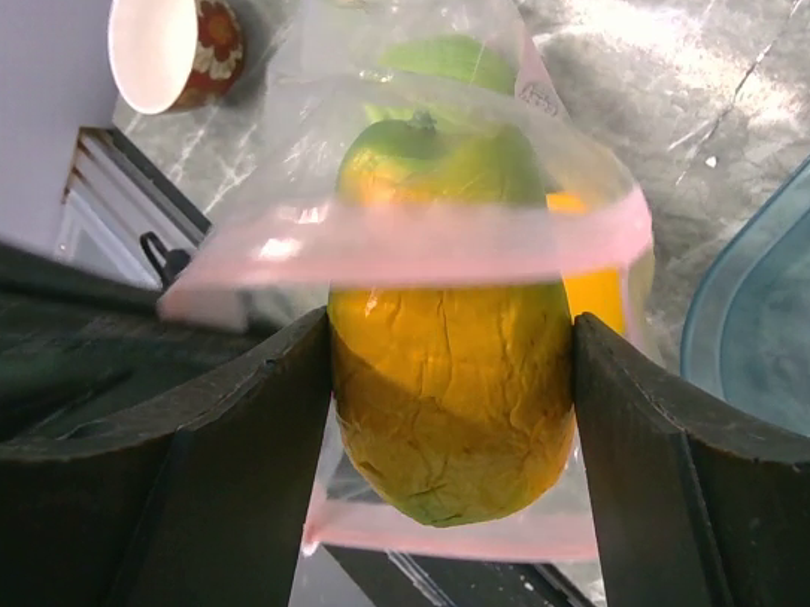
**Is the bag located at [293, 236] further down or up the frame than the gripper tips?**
up

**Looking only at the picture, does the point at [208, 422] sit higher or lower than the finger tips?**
lower

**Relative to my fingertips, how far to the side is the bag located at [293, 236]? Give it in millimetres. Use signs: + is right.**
-29

